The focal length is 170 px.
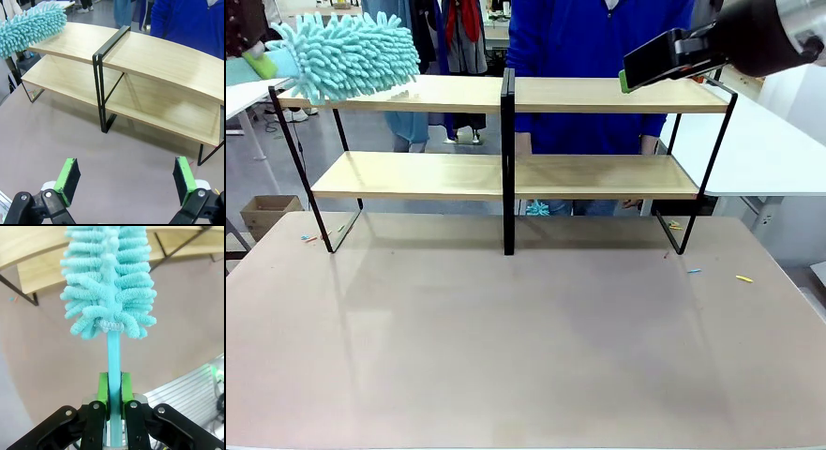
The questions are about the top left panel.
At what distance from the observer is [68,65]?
690 millimetres

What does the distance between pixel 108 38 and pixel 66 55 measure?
0.138 m

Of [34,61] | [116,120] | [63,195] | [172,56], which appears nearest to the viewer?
[63,195]

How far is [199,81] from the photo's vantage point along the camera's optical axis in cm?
35.9

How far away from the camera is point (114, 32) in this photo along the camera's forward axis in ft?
1.650

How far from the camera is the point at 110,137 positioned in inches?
25.93

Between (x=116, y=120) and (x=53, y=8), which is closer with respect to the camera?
(x=53, y=8)

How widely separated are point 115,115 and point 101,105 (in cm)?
20.0

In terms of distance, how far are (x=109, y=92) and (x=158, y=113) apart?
0.184m

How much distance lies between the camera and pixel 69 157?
2.010 ft

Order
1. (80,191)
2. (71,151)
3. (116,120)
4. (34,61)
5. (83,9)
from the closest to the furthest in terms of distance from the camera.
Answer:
(80,191), (71,151), (116,120), (34,61), (83,9)

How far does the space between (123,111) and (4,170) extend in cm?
54.9

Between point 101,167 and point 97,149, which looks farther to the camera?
point 97,149

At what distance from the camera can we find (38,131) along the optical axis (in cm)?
68.1

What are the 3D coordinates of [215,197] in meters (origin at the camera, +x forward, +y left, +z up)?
(0.077, -0.060, -0.051)

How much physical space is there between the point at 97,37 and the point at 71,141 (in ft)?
1.319

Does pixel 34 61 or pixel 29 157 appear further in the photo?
pixel 34 61

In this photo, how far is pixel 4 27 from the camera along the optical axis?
0.334 m

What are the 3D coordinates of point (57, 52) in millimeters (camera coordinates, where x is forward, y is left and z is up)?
(440, 157, 168)

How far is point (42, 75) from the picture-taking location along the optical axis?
25.89 inches

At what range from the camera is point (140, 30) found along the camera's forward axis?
2.678 m

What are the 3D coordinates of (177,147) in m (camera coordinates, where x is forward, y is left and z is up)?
(0.625, -0.260, -0.141)

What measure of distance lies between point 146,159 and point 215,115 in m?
0.301
